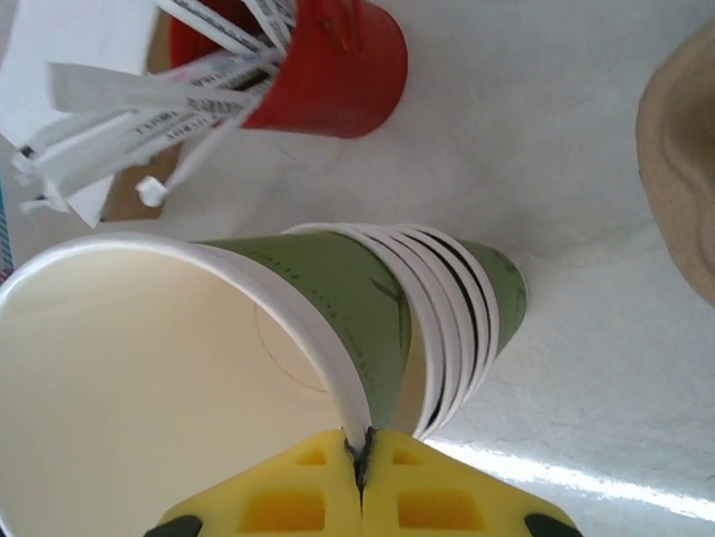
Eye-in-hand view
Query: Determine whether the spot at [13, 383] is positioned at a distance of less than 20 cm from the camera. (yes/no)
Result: Yes
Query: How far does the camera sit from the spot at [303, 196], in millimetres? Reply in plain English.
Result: The camera is separated from the spot at [303, 196] by 398 mm.
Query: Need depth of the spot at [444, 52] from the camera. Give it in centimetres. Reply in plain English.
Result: Measured from the camera, the spot at [444, 52] is 31.9 cm away.
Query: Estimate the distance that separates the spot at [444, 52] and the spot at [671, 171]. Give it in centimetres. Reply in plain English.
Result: The estimated distance from the spot at [671, 171] to the spot at [444, 52] is 18.9 cm.
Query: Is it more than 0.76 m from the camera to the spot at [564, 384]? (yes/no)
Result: No
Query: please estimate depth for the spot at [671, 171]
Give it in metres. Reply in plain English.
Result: The spot at [671, 171] lies at roughly 0.168 m from the camera.
